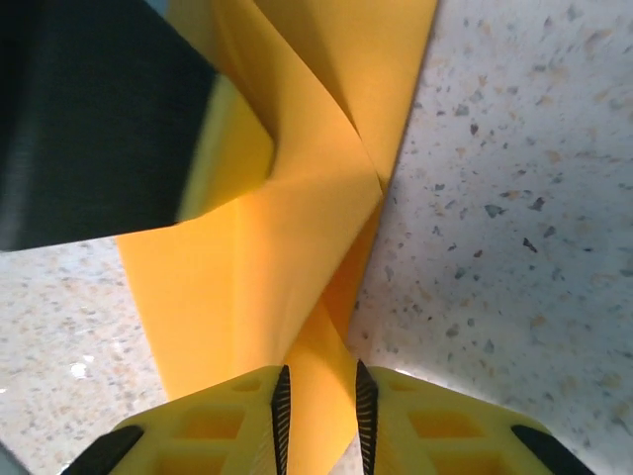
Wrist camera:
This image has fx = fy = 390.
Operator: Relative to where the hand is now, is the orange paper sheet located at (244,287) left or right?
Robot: left
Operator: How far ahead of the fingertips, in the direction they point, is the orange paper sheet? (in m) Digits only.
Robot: 0.046
